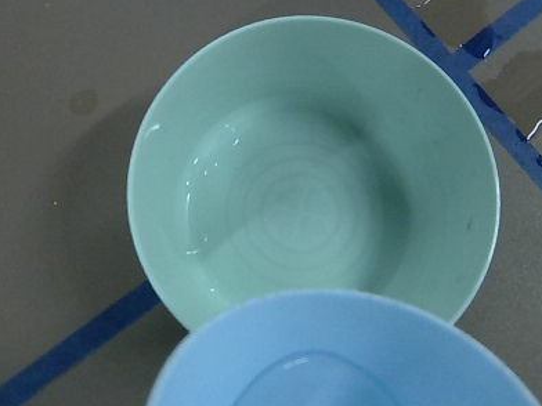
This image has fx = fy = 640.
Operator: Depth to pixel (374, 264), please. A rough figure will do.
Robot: It's 9 in away.
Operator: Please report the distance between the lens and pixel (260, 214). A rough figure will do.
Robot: Pixel (260, 214) sits about 9 in away.
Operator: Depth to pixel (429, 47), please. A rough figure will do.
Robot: Roughly 10 in.
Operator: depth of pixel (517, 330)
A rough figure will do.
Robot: Close to 10 in.
